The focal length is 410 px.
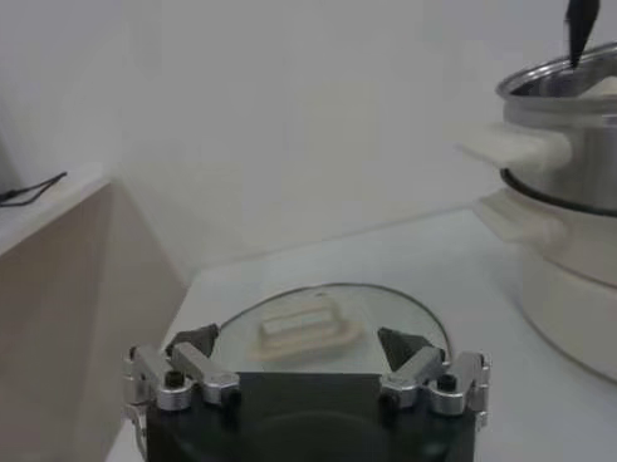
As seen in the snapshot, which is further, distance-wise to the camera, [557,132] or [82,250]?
[82,250]

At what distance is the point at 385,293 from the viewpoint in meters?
0.50

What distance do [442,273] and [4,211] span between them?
579 mm

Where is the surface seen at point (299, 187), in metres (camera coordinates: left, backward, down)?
(0.015, -0.651, -0.068)

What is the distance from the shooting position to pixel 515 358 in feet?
1.22

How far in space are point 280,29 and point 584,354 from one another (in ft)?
1.65

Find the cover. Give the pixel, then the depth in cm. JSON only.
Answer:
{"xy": [307, 320], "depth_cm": 40.2}

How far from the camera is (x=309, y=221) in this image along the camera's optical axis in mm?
673

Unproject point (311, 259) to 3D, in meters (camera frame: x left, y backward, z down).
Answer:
(-0.003, -0.635, 0.043)

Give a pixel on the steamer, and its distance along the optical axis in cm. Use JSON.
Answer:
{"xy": [608, 138], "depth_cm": 25.0}

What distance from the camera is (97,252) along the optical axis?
69.4 centimetres

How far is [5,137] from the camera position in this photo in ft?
2.03

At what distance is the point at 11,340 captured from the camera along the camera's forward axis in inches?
29.74

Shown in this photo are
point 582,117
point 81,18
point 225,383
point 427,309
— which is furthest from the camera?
point 81,18

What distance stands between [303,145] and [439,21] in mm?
243

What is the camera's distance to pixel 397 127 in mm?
613

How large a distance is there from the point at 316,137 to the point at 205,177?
18.4 centimetres

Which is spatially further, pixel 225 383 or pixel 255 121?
pixel 255 121

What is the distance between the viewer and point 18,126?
61.3cm
